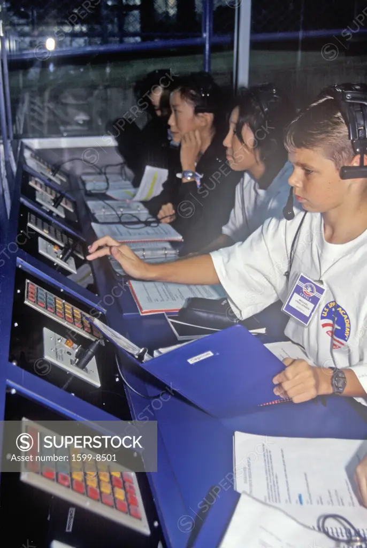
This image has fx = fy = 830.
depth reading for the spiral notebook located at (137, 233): 8.7 feet
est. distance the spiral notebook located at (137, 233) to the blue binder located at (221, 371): 3.5 feet
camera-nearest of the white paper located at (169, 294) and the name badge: the name badge
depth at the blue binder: 5.4 feet
